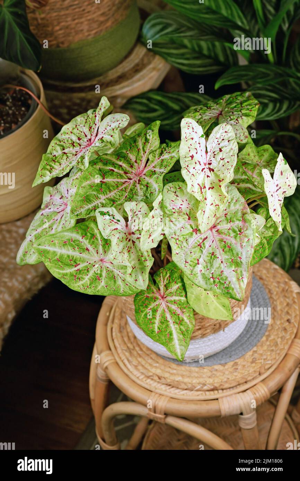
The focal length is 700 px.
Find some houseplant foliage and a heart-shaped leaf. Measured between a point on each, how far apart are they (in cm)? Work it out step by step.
Houseplant foliage: at (160, 214), depth ≈ 94.0 cm
Heart-shaped leaf: at (213, 245), depth ≈ 93.4 cm
Gap in the image plane ≈ 8.2 cm
Depth gap = 94.0 − 93.4 = 0.6 cm
Distance = √(gap in the image plane² + depth gap²) = √(8.2² + 0.6²) = 8.2 cm
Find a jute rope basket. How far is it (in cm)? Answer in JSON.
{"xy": [200, 320], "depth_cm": 105.6}
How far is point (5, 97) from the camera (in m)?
1.337
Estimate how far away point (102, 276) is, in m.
0.982
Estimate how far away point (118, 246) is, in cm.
95.3
